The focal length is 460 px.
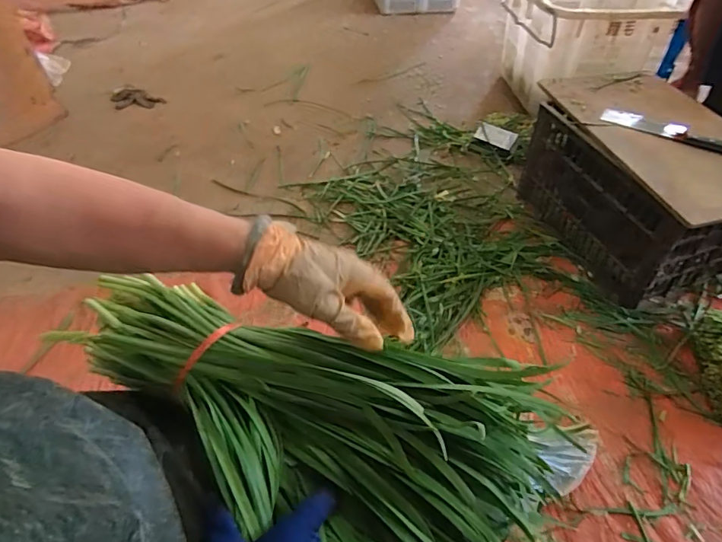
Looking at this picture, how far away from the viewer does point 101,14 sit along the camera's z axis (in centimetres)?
220.1

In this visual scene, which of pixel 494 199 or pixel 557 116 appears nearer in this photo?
pixel 557 116

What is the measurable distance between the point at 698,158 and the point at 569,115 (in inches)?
11.32

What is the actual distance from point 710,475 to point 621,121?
0.738 meters

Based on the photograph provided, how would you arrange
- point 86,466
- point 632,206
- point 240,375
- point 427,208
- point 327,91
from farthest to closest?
point 327,91, point 427,208, point 632,206, point 240,375, point 86,466

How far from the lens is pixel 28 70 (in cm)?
144.9

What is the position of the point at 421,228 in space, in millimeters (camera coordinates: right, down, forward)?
(154, -106, 1151)

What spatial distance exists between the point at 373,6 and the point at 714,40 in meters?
1.598

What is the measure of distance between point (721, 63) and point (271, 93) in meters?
1.440

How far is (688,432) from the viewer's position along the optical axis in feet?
2.613

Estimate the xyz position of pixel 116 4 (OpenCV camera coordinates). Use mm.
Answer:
(-1138, -1248, 2264)

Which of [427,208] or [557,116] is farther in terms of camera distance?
[427,208]

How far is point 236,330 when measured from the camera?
454 mm

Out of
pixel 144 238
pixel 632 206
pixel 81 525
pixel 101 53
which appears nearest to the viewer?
pixel 81 525

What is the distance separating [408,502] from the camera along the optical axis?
15.02 inches

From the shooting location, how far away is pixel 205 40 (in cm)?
210.2

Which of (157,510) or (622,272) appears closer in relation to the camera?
(157,510)

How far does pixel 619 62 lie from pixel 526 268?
917 millimetres

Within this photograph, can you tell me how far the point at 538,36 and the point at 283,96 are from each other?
863mm

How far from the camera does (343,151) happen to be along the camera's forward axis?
144.7 cm

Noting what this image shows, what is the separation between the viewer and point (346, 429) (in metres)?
0.408

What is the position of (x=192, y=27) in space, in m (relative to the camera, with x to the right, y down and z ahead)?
(-0.776, -1.131, 2.217)

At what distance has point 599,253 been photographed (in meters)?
1.043
